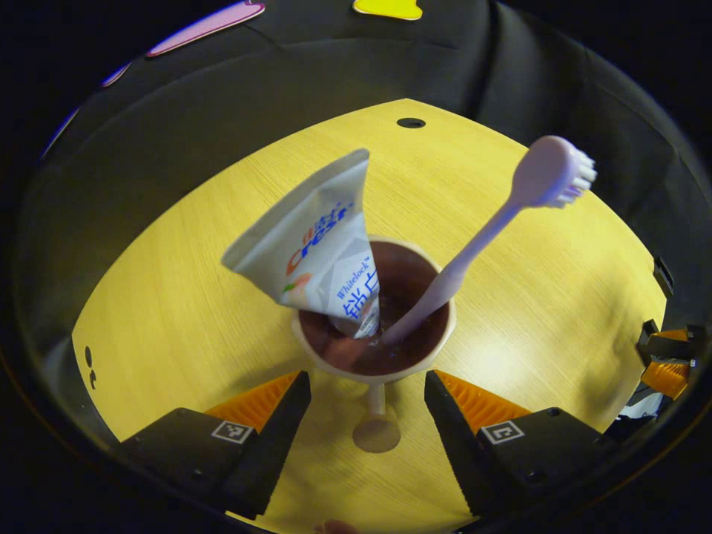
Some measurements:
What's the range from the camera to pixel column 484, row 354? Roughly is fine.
18 centimetres

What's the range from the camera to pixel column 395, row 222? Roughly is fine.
26 centimetres

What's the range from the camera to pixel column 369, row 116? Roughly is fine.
38 centimetres

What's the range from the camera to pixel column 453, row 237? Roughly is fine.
24 centimetres

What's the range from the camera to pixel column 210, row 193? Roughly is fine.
32 centimetres

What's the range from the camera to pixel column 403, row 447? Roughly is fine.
15 centimetres

